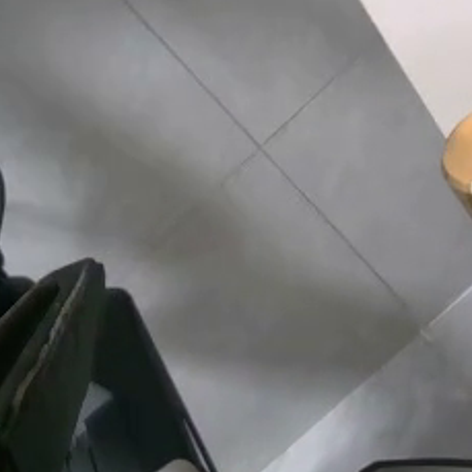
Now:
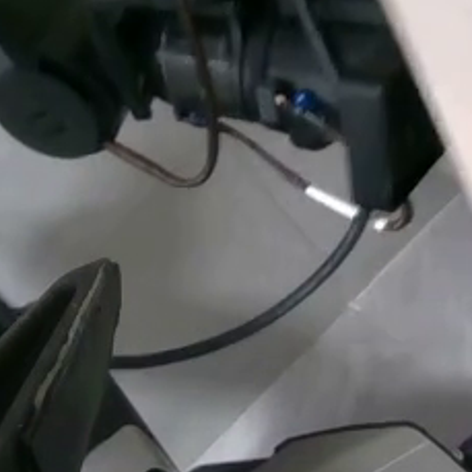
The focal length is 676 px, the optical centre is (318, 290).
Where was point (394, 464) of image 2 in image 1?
out of view
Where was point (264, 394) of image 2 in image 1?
[369, 398]
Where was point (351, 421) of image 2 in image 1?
[460, 450]
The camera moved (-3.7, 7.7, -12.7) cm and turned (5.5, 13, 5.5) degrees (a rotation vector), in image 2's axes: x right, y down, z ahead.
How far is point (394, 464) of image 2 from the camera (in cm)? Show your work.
Match in image 1: out of view, so can't triangulate
Depth by eye ≈ 83.2 cm
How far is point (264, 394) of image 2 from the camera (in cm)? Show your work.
Match in image 1: (369, 398)
Lens distortion: small
With the camera's turn undone = (369, 398) rotated by (-5.5, -13, -5.5) degrees = (228, 469)
Disparity in y = 469 − 394 = 75 px
Pixels from centre = 469 − 290 = 179 px
Depth = (focal length × move down − pixels from centre × move ahead) ÷ disparity = (676 × 7.7 − 179 × (-12.7)) ÷ 75 = (5205.2 − (-2273.3)) ÷ 75 = 7478.5 ÷ 75 = 99.7 cm
